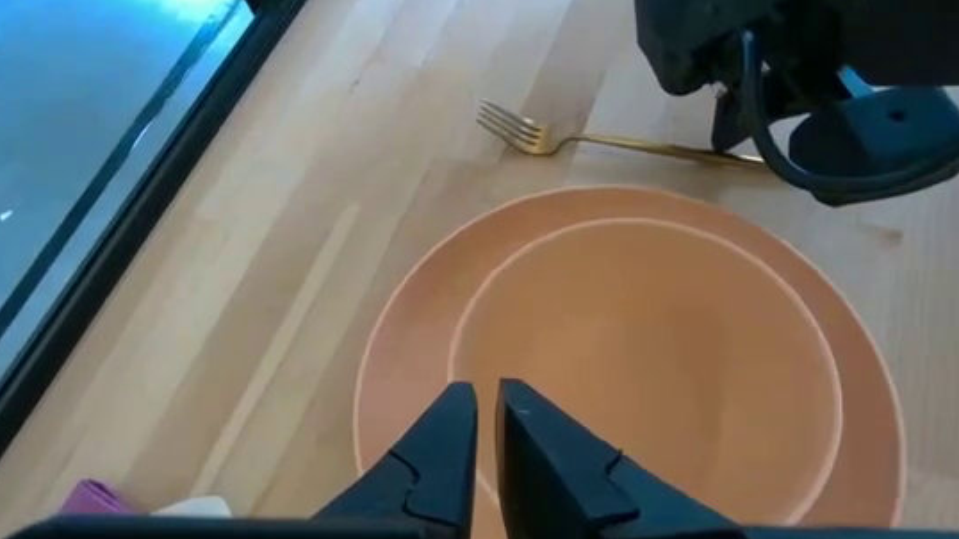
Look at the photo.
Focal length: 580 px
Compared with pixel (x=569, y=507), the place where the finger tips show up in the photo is higher.
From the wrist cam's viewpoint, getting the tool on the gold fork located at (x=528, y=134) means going up.
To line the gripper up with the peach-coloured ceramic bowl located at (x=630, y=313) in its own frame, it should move 96 millimeters to the right and 47 millimeters down.
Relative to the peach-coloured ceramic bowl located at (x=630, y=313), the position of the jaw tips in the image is lower.
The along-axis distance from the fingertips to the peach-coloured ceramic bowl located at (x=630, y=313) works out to 185 millimeters.
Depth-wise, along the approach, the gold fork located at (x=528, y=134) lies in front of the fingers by 319 millimeters.
